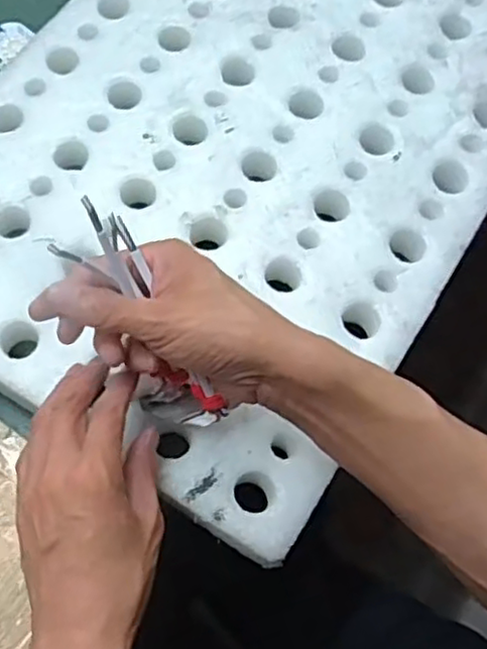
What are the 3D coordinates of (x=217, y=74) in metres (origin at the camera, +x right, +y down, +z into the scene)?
(-0.023, -0.197, 0.560)

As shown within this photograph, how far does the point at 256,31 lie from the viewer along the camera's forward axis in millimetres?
579

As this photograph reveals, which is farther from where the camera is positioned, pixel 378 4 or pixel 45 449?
pixel 378 4

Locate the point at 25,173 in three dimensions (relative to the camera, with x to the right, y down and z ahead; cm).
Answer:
(-16.1, -11.2, 50.1)

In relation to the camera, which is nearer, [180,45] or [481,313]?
[180,45]

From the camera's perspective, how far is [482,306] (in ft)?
4.25

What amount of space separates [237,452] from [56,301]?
0.490ft

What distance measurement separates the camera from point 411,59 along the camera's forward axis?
1.906 feet

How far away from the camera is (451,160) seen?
543 millimetres

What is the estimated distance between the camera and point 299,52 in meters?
0.57

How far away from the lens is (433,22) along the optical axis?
0.60m

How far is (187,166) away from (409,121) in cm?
17.5

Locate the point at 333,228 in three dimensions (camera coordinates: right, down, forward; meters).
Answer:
(0.062, -0.068, 0.510)

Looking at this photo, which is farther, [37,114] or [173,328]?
[37,114]

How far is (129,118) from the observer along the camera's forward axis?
1.753ft

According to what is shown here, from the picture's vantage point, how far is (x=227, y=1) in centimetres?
58.8

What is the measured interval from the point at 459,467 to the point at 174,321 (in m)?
0.16

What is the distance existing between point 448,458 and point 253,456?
0.12 meters

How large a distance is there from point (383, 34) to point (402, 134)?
0.328ft

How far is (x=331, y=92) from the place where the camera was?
561mm

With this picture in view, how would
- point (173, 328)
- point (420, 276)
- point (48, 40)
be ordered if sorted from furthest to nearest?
1. point (48, 40)
2. point (420, 276)
3. point (173, 328)

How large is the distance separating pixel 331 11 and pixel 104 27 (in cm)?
18.6

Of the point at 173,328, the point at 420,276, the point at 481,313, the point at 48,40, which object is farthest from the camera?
the point at 481,313
